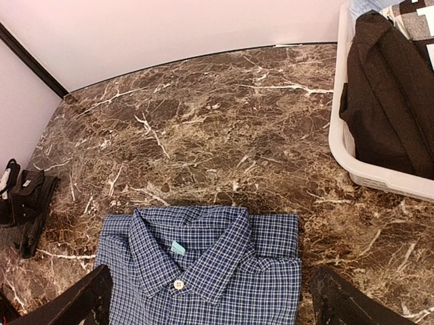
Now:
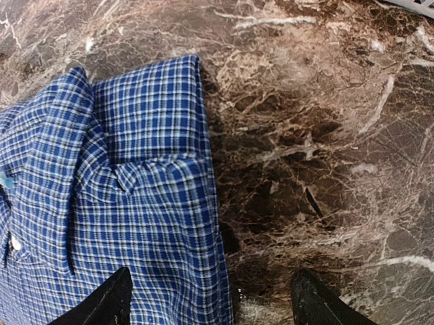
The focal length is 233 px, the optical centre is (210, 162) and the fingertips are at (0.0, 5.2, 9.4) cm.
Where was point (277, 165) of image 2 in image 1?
[323, 266]
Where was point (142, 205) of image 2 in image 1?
[270, 275]
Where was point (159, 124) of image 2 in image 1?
[281, 244]
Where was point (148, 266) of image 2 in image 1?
[265, 301]
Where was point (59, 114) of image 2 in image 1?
[238, 230]
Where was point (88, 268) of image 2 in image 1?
[231, 302]
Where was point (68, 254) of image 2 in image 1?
[222, 294]
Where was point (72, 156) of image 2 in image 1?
[242, 250]
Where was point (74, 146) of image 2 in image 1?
[243, 246]
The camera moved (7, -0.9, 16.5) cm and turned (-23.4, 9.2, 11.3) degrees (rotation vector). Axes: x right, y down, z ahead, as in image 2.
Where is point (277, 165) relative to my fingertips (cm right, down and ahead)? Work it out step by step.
Match in image 1: (323, 266)
Lens distortion: too large to triangulate
Estimated depth: about 11.1 cm
Right of the camera = (x - centre x) * depth / focal length = (277 - 210) * 11.1 / 233 = 3.2 cm
Down from the camera = (y - centre y) * depth / focal length = (165 - 162) * 11.1 / 233 = 0.1 cm
From the fingertips = (right, down, depth) - fingertips = (3.2, 0.1, 11.1) - (0.0, 5.2, 9.4) = (3.2, -5.1, 1.7) cm
Is that point where the fingertips would close? no
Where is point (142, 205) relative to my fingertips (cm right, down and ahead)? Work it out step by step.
Match in image 1: (270, 275)
Lens distortion: too large to triangulate
Estimated depth: about 10.1 cm
Right of the camera: about -3.1 cm
Down from the camera: about 1.9 cm
From the fingertips = (right, down, depth) - fingertips = (-3.1, 1.9, 10.1) - (0.0, 5.2, 9.4) = (-3.1, -3.3, 0.7) cm
Is that point where the fingertips would close? no
